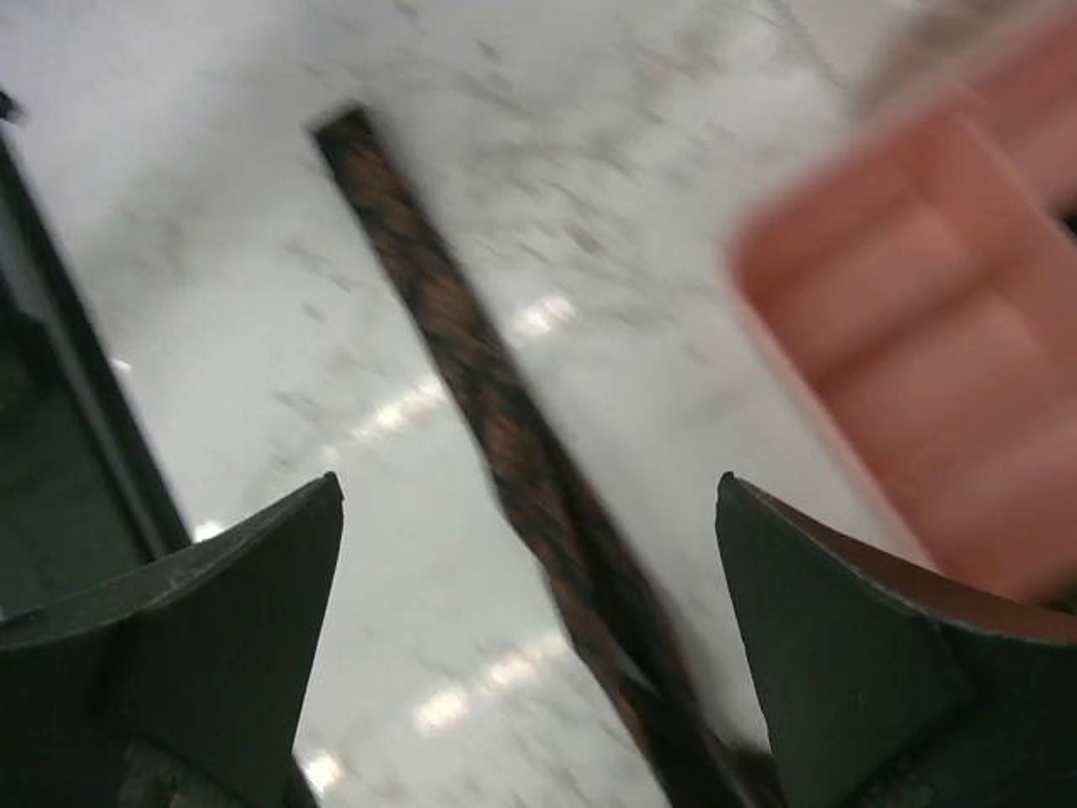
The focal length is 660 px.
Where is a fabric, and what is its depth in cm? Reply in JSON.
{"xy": [615, 618], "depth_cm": 33.4}
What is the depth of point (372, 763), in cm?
37.4
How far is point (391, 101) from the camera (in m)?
0.388
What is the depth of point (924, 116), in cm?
25.5
